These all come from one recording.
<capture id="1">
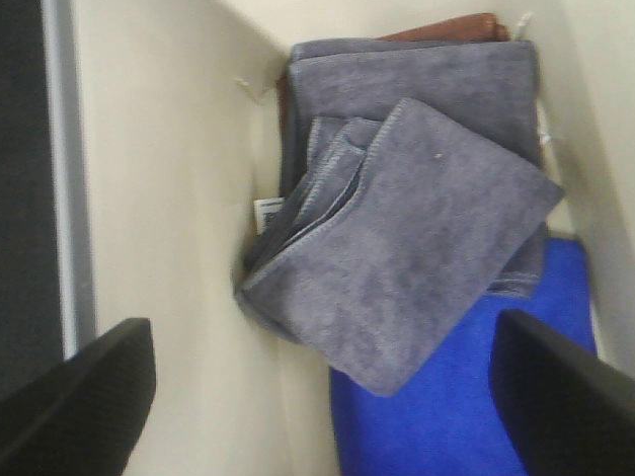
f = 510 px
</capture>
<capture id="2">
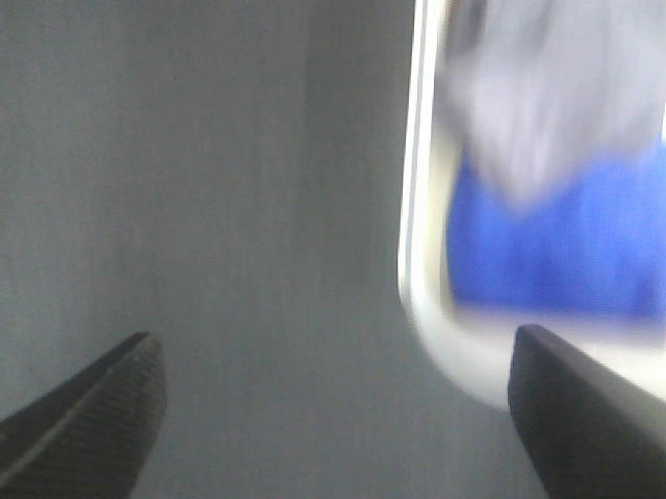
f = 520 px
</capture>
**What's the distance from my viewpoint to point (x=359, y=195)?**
16.7 inches.

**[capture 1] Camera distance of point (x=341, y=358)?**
11.5 inches.

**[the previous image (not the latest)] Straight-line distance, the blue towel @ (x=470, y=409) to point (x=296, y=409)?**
4.6 inches.

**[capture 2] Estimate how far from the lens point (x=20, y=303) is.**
16.4 inches.

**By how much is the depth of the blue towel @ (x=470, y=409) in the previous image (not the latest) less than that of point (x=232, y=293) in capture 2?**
3.6 inches.

